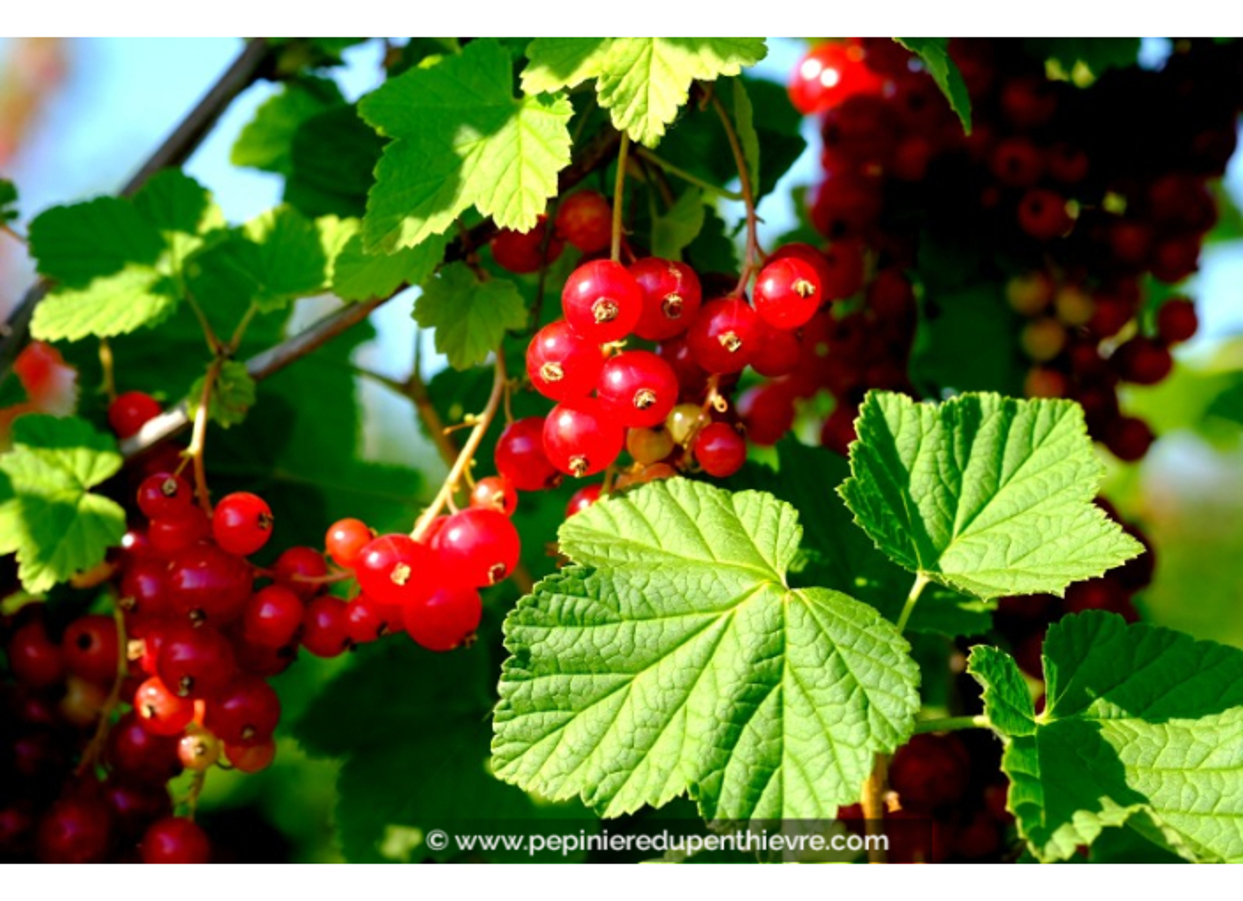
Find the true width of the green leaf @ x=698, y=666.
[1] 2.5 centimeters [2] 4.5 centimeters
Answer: [2]
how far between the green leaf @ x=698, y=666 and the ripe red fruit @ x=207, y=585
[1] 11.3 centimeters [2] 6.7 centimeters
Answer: [2]
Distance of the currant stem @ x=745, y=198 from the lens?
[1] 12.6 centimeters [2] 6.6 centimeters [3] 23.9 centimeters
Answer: [3]
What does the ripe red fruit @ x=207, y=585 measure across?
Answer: 0.9 centimeters
